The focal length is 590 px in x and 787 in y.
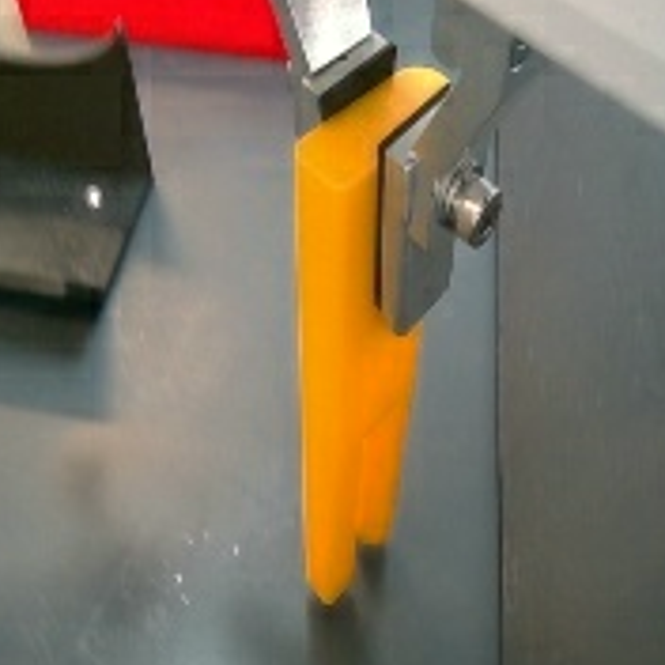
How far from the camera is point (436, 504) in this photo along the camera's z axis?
0.260 metres

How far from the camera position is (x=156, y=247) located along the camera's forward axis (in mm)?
338

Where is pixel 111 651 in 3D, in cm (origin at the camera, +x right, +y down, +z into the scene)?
(-8.6, 9.3, 22.6)

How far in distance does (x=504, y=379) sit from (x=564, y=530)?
2.90 inches

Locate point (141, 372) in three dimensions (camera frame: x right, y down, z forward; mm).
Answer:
(-94, 15, 294)

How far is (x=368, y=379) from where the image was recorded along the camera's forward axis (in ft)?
0.567

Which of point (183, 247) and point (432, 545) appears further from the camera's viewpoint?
point (183, 247)

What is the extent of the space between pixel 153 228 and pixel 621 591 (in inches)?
10.85

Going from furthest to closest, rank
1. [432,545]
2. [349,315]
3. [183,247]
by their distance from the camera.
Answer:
[183,247]
[432,545]
[349,315]

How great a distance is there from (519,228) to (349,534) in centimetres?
17.7

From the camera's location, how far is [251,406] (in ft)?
0.935

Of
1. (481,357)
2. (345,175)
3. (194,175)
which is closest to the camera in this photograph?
(345,175)

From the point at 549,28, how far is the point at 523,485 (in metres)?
0.197

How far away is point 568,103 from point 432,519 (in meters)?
0.201

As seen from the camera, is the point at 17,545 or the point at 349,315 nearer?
the point at 349,315

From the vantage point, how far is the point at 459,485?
0.868ft

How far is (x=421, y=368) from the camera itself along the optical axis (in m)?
0.297

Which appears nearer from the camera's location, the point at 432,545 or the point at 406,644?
the point at 406,644

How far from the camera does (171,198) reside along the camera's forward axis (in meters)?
0.359

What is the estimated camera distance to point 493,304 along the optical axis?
1.054 ft

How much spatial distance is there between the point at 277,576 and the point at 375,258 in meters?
0.136

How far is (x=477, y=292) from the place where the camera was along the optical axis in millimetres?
324

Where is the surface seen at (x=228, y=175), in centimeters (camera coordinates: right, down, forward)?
(-6.4, -7.2, 37.0)
